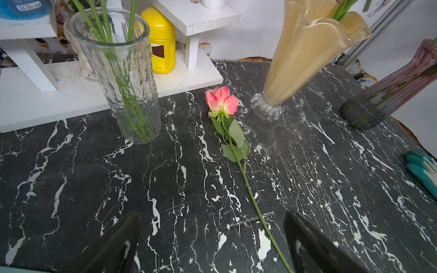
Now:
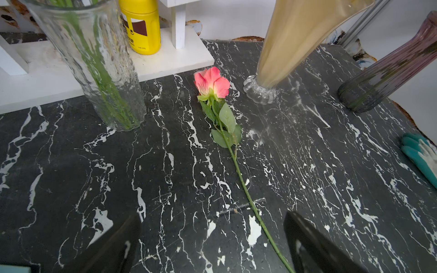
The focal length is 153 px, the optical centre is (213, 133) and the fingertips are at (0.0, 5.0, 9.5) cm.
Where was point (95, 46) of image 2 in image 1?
[127, 71]
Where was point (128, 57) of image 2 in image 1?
[152, 80]
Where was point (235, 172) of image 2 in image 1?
[244, 185]
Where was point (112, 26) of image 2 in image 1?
[144, 56]
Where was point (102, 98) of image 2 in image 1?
[127, 115]
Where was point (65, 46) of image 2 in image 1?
[104, 72]
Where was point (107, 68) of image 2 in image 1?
[134, 89]
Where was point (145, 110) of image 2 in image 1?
[160, 125]
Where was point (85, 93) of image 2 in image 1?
[113, 109]
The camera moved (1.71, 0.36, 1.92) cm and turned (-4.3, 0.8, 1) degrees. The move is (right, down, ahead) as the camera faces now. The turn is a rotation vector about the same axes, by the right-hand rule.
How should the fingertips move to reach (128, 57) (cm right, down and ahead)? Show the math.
In image 1: (152, 80)
Lens distortion: small
With the camera's turn undone = (152, 80) rotated by (4.3, -0.8, -1) degrees = (147, 68)
Shift in x = 147 - 128 = 19 px
Pixels from centre = 147 - 213 = -66 px
Depth = (focal length * move right - pixels from centre * move ahead) / shift = (153 * 1.71 - (-66) * 1.92) / 19 = (261.63 - (-126.72)) / 19 = 388.35 / 19 = 20.4 cm
Right of the camera: about -11.4 cm
Down from the camera: about -9.5 cm
Offset = (right, down, depth) - fingertips = (-11.4, -9.5, 20.4) - (0.0, 5.0, 9.5) = (-11.4, -14.5, 10.9) cm
Would closing now pinch that exact spot? no
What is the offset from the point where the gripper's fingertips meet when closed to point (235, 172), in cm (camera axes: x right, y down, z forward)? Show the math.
In image 1: (244, 185)
Lens distortion: small
With the camera's turn undone = (244, 185) rotated by (4.3, -0.8, -1) degrees = (242, 172)
Shift in x = 242 - 235 = 7 px, too small to triangulate
Estimated depth: about 29.7 cm
Right of the camera: about 4.2 cm
Down from the camera: about 7.1 cm
Offset = (right, down, depth) - fingertips = (4.2, 7.1, 29.7) - (0.0, 5.0, 9.5) = (4.2, 2.1, 20.2) cm
Would closing now pinch that exact spot? no
